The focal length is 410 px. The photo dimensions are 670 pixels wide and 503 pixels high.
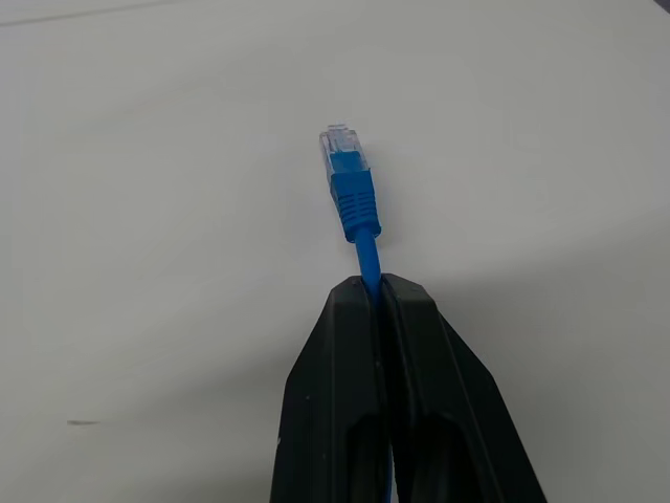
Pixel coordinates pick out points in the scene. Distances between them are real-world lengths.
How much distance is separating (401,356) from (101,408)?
84mm

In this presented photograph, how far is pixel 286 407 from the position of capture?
0.06 m

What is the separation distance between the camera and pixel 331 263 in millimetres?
124

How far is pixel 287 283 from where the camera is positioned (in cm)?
12.1

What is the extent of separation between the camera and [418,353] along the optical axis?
6.6cm

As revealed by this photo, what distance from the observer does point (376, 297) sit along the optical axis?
0.09m

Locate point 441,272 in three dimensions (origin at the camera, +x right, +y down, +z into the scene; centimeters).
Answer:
(3.2, 0.5, 12.1)

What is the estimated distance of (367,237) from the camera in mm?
102

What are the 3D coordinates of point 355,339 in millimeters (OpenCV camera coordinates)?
(4, 14, 70)

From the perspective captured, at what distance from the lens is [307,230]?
13.0 cm

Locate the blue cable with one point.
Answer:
(356, 204)

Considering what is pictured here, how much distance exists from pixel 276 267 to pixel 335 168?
0.114 ft

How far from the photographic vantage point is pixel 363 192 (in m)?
0.11
